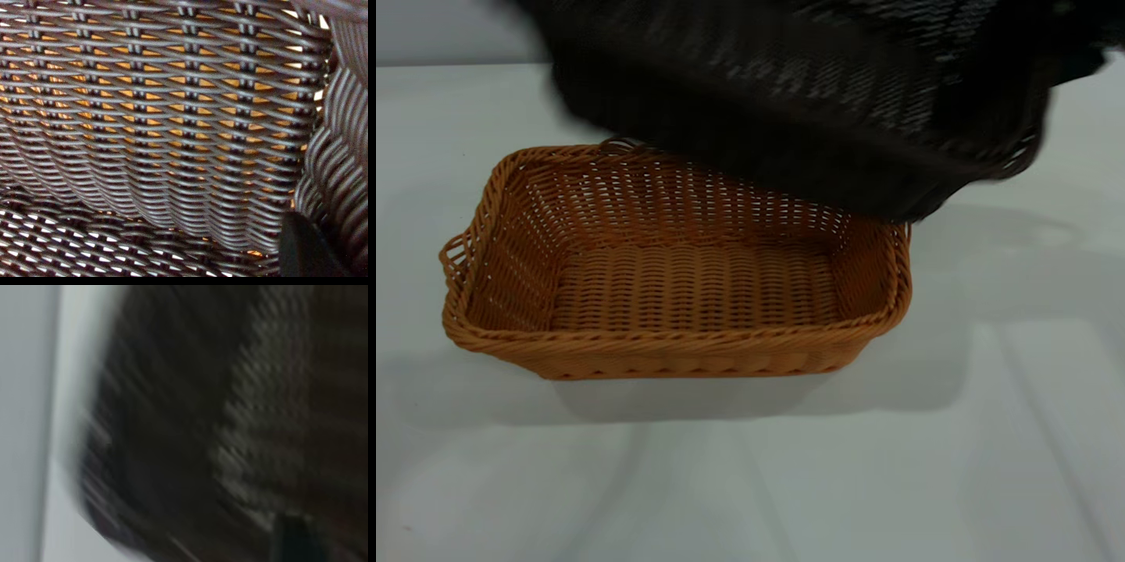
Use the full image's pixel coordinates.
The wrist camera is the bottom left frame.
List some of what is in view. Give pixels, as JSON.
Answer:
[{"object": "blurred black basket", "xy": [356, 347]}]

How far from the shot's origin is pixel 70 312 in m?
0.643

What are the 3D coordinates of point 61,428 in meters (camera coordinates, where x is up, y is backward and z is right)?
(-0.005, -0.638, -0.117)

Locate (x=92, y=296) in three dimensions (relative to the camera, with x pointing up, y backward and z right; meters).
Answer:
(0.122, -0.634, -0.087)

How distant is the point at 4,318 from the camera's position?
1.986ft

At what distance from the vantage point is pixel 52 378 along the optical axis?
646 millimetres

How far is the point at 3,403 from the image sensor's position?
0.614 meters

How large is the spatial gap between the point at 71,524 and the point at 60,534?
0.015 m

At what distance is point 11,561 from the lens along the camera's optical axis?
638 mm

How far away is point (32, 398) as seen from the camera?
0.637 m

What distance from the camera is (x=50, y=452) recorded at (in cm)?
64.2

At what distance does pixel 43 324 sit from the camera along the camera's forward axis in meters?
0.638
